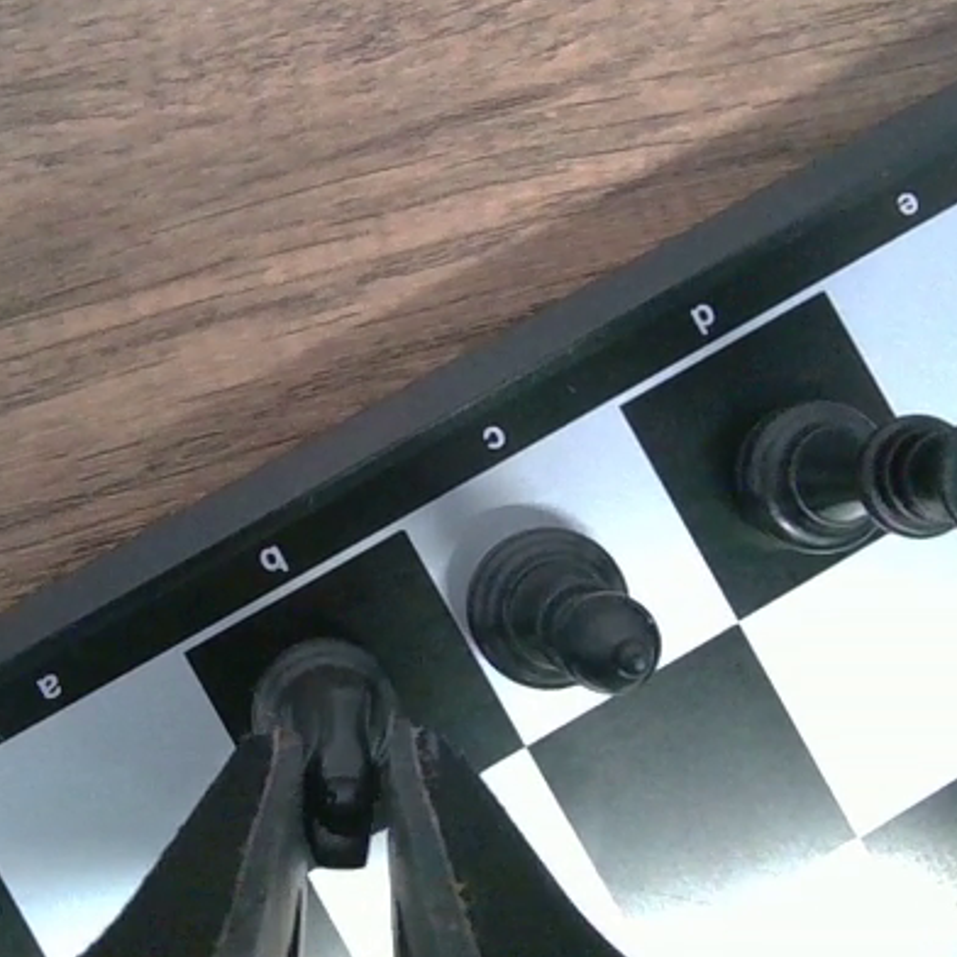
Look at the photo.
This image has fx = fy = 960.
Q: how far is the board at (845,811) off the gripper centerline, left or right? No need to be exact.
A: right: 0.06 m
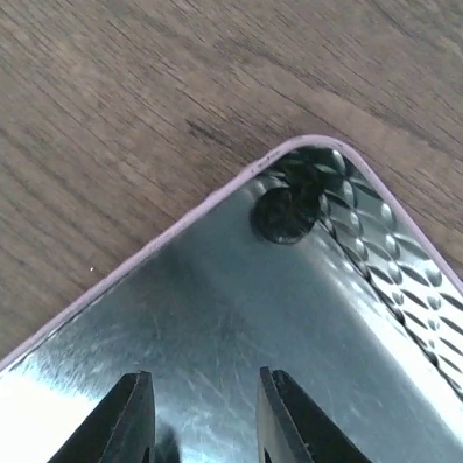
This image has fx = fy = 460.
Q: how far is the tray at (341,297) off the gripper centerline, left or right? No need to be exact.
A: right: 0.04 m
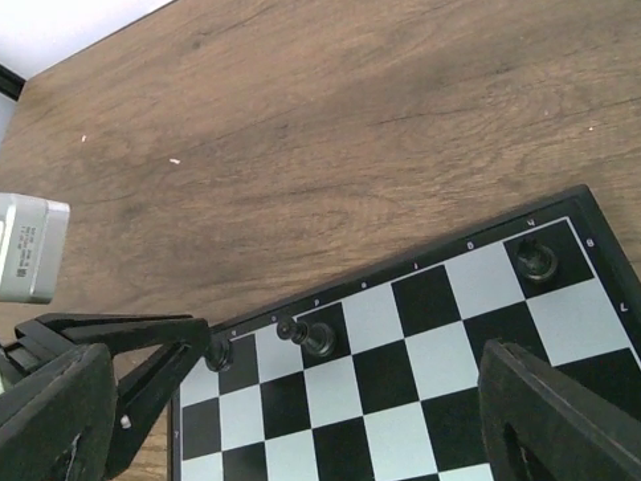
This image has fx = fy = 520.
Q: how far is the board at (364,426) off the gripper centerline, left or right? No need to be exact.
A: right: 0.04 m
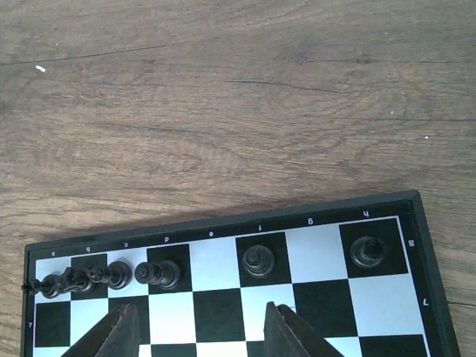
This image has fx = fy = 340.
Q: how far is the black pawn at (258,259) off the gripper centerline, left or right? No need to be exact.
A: right: 0.04 m
